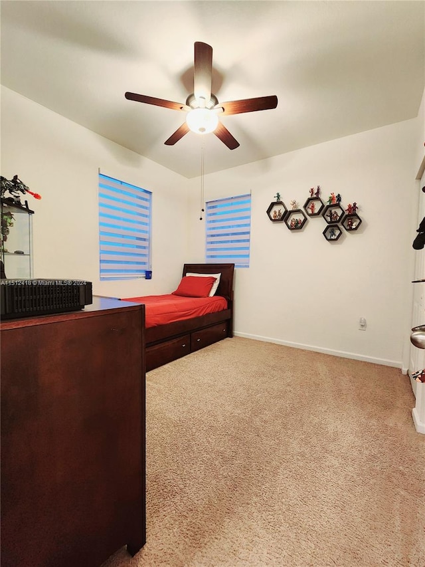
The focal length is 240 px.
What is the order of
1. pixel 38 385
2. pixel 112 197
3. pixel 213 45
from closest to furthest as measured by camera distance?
pixel 38 385
pixel 213 45
pixel 112 197

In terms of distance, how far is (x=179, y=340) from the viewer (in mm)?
2799

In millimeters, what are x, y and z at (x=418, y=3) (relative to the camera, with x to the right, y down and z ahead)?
(1248, -1698, 1445)

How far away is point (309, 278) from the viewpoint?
3.17m

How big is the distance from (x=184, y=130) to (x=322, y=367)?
2.79 m

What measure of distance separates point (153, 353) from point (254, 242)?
216 cm

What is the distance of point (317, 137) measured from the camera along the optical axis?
2.89 metres

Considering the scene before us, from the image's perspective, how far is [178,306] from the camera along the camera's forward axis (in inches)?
111

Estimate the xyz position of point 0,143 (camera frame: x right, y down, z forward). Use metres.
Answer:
(-1.92, -1.26, 2.15)

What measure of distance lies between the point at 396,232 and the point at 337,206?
0.69m

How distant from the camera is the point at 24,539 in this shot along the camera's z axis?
23.0 inches

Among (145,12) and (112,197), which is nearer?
(145,12)

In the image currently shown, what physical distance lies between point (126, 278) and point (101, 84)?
214cm

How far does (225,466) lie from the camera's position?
50.3 inches

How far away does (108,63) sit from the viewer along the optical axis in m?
1.90

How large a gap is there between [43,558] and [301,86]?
10.2 ft

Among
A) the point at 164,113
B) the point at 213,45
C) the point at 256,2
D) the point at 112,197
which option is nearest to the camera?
the point at 256,2

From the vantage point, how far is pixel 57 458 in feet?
2.09

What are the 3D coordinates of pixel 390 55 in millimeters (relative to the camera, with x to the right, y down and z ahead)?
(1326, -1701, 1777)

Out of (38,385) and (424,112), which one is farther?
(424,112)

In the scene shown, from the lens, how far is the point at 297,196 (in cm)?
324

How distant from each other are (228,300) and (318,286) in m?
1.31

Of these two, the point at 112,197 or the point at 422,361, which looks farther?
the point at 112,197
